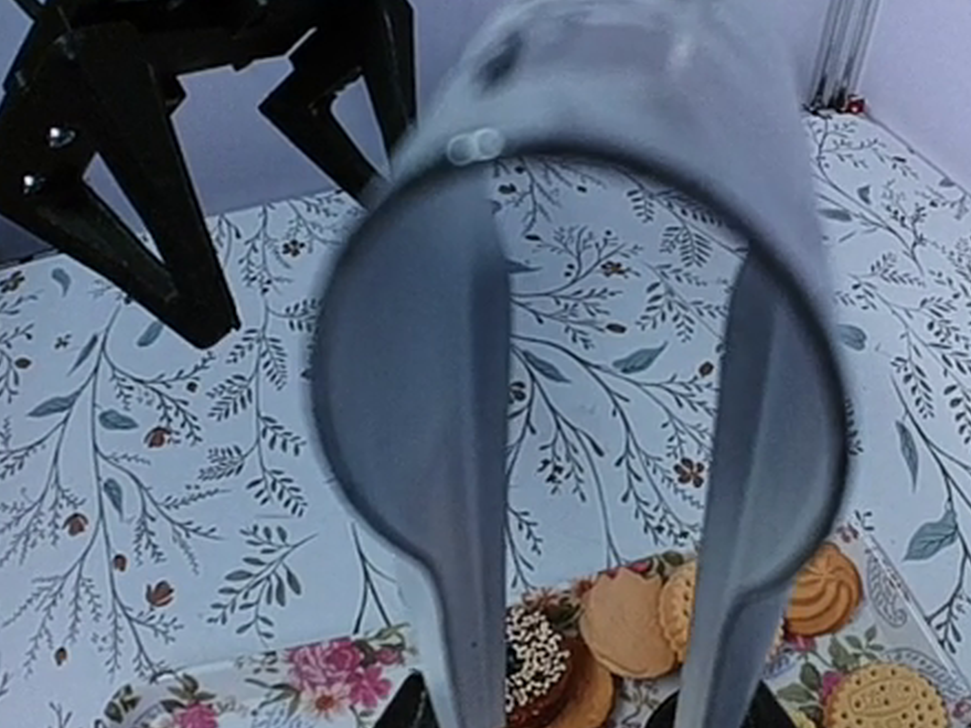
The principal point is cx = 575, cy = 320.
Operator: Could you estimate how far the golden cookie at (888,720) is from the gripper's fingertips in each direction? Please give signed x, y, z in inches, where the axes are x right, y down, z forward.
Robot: [4.2, 3.4, 5.0]
